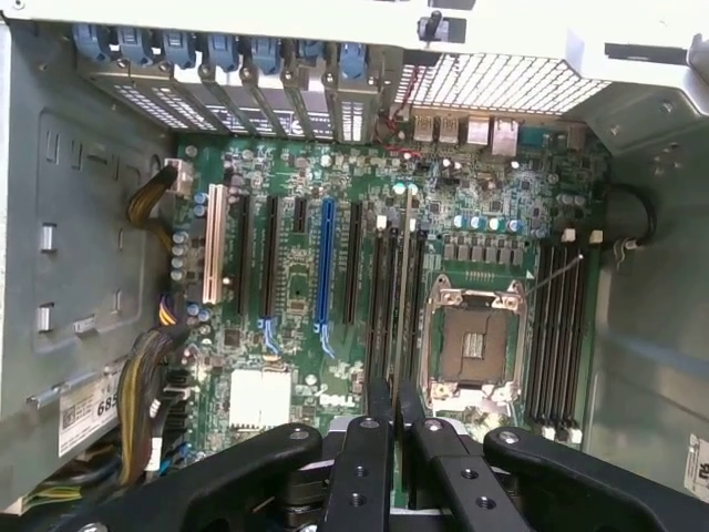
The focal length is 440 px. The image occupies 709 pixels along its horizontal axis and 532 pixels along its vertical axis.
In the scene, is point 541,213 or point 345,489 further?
point 541,213

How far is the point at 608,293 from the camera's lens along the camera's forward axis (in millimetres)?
323

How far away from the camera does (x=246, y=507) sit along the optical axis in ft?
0.29

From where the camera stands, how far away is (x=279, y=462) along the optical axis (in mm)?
94

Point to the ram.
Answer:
[399,288]

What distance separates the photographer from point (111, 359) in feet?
0.87

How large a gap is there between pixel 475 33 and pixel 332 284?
196mm

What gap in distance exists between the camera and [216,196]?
12.09 inches

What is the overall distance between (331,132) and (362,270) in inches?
3.98

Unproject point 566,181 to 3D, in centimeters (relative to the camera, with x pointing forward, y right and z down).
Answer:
(32.5, 16.0, -6.7)

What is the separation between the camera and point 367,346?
327 millimetres

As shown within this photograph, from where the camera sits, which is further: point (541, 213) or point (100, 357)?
point (541, 213)

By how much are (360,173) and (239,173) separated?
0.09m

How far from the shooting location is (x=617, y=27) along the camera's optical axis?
0.19m

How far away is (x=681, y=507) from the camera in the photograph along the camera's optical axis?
7.4cm

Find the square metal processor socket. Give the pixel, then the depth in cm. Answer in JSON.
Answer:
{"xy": [475, 338], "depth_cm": 32.9}

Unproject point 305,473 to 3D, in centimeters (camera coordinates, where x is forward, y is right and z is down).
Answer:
(9.8, -1.1, 4.6)

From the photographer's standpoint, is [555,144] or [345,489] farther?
[555,144]

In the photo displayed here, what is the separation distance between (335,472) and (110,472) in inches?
9.67
